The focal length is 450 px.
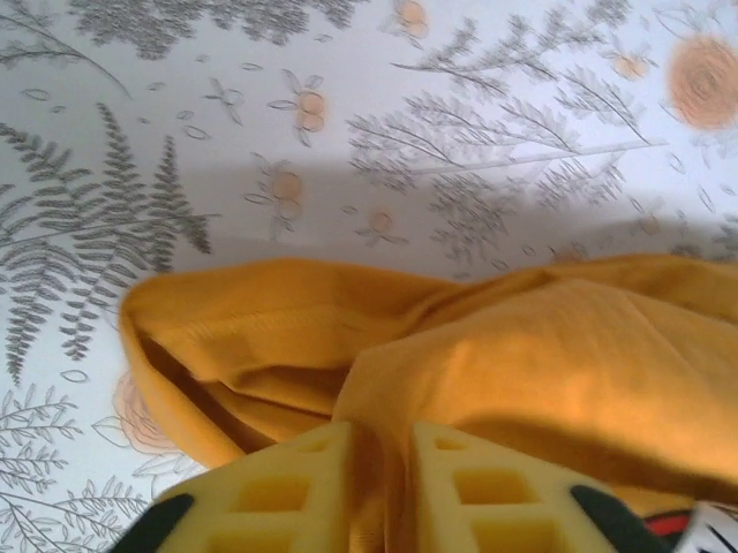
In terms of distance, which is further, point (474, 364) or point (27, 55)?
point (27, 55)

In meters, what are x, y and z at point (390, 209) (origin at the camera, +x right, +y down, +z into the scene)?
(0.007, -0.029, 0.194)

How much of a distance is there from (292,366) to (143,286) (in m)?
0.07

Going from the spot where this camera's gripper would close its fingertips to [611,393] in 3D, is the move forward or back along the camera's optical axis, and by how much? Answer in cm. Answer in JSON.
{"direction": "forward", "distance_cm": 2.6}

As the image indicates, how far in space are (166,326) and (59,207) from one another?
2.55 inches

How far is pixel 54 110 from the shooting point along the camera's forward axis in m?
0.17

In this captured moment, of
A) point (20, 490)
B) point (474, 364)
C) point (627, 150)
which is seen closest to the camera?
point (474, 364)

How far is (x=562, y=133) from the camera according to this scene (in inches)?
8.20

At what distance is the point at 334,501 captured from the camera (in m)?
0.07

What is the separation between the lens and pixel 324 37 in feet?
0.62

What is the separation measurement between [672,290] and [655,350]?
81 millimetres

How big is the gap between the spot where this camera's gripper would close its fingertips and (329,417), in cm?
8.5

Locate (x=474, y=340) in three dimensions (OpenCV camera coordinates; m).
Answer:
(0.027, 0.017, 0.120)

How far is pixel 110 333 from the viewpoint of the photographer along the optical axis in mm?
175

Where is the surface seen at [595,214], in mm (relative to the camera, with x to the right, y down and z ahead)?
(105, -29, 211)

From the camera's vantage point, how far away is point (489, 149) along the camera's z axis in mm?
202

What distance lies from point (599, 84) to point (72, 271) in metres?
0.24

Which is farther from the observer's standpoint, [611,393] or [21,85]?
[21,85]

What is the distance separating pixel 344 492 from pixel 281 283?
0.361 feet

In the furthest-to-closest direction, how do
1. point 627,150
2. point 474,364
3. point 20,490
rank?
point 627,150 → point 20,490 → point 474,364

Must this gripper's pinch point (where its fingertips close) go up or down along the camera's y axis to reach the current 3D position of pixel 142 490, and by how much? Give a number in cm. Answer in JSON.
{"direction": "down", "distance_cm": 5.0}

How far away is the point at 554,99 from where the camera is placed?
208 mm

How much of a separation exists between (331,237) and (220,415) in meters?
0.08

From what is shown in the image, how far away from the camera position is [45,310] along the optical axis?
0.561ft

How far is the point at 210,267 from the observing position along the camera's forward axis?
0.18 metres

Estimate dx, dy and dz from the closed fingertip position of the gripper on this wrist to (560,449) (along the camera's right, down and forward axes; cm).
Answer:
(4.9, 1.3, 2.7)

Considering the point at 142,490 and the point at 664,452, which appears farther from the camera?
the point at 142,490
